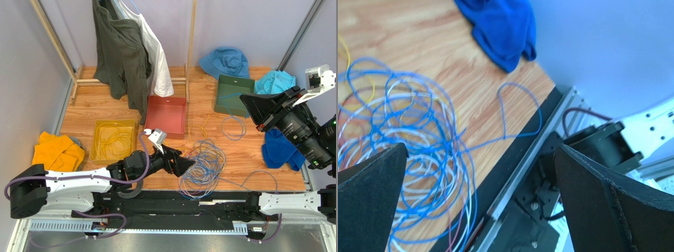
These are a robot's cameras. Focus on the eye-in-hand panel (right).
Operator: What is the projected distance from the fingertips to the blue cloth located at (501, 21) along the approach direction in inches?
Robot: ~16.4 inches
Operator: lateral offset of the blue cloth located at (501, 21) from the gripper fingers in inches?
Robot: right by 1.5 inches
